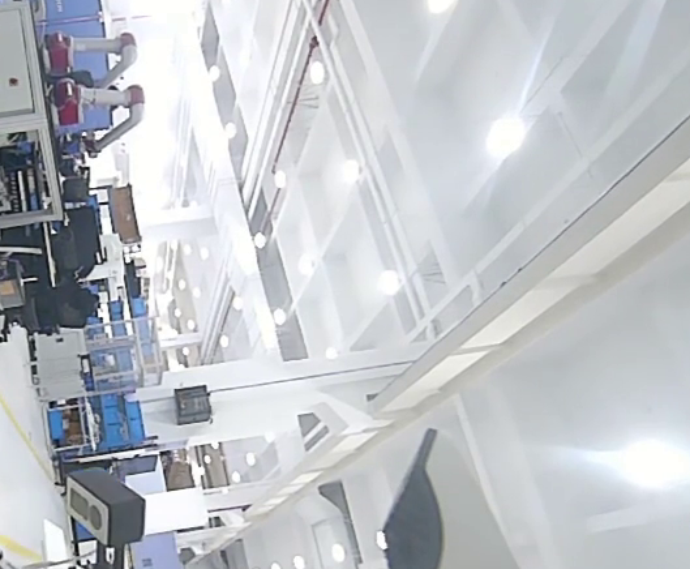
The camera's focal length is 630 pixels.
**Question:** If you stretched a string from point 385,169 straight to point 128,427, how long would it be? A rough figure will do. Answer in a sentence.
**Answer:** The vector from point 385,169 to point 128,427 has a length of 2.9 m.

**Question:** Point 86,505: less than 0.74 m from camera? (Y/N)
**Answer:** Y

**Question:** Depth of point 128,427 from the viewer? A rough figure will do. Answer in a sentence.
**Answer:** From the viewpoint of this photo, point 128,427 is 5.1 m away.

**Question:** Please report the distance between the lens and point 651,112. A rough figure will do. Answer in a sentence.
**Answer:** Seen from the camera, point 651,112 lies at a depth of 3.0 m.

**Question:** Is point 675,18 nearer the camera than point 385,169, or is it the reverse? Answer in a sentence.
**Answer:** Depth-wise, of point 675,18 and point 385,169, the nearer is point 675,18.

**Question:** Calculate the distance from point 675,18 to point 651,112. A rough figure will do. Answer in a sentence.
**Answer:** Point 675,18 and point 651,112 are 0.3 m apart.

